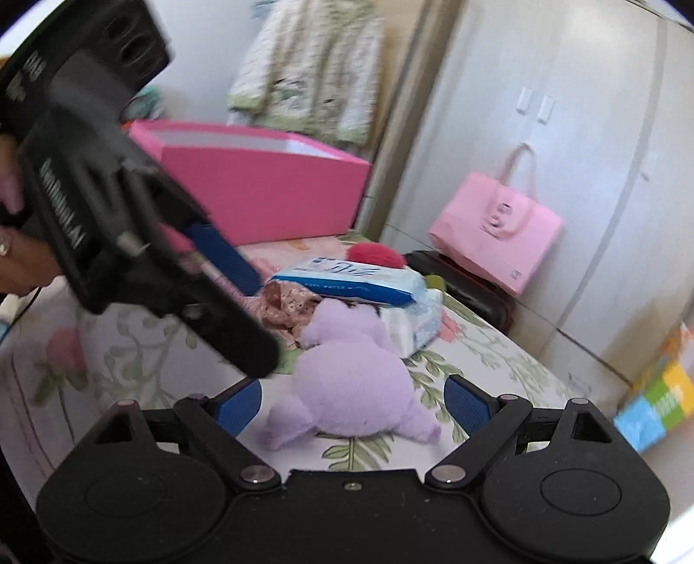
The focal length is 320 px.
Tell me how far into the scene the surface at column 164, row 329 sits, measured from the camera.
Around 20.5 centimeters.

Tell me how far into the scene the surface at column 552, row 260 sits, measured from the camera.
Around 82.2 centimeters.

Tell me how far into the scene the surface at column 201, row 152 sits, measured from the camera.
Around 24.3 centimeters.

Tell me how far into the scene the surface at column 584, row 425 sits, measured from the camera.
Around 7.4 centimeters.

